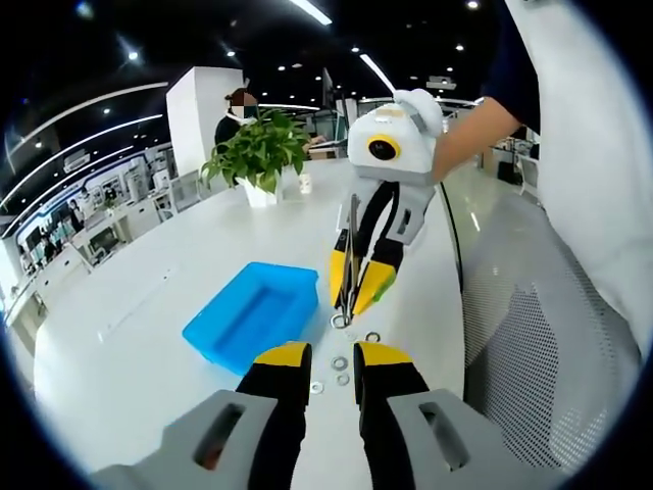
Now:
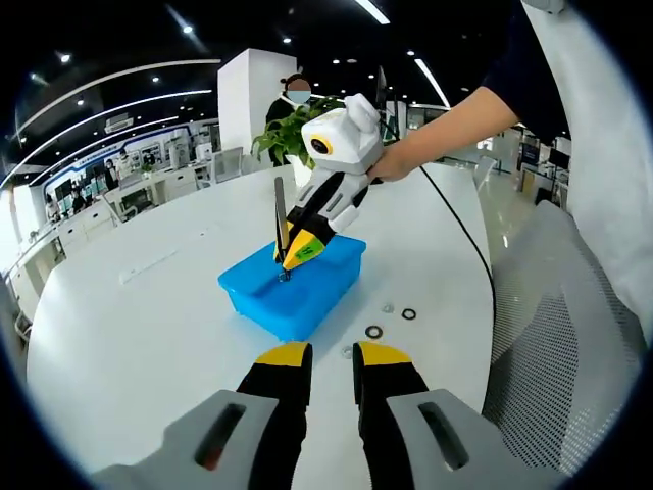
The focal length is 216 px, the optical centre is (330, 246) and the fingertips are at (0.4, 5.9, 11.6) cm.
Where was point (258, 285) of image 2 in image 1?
[222, 330]
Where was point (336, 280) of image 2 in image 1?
[294, 313]
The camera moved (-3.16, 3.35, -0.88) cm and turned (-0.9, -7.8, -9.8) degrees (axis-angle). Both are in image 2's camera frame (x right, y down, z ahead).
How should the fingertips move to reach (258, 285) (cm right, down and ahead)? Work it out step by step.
In image 1: (222, 330)
Lens distortion: too large to triangulate
Estimated depth ≈ 28.5 cm
Right of the camera ≈ -10.0 cm
Down from the camera ≈ 5.5 cm
From the fingertips = (right, down, depth) - fingertips = (-10.0, 5.5, 28.5) - (0.4, 5.9, 11.6) = (-10.4, -0.4, 16.9) cm
Between the fingers? no
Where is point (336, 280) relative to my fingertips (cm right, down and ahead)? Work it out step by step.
In image 1: (294, 313)
Lens distortion: too large to triangulate
Estimated depth ≈ 24.3 cm
Right of the camera = (x - centre x) * depth / focal length = (336 - 330) * 24.3 / 216 = 0.7 cm
Down from the camera = (y - centre y) * depth / focal length = (280 - 246) * 24.3 / 216 = 3.8 cm
From the fingertips = (right, down, depth) - fingertips = (0.7, 3.8, 24.3) - (0.4, 5.9, 11.6) = (0.3, -2.1, 12.7) cm
Between the fingers? no
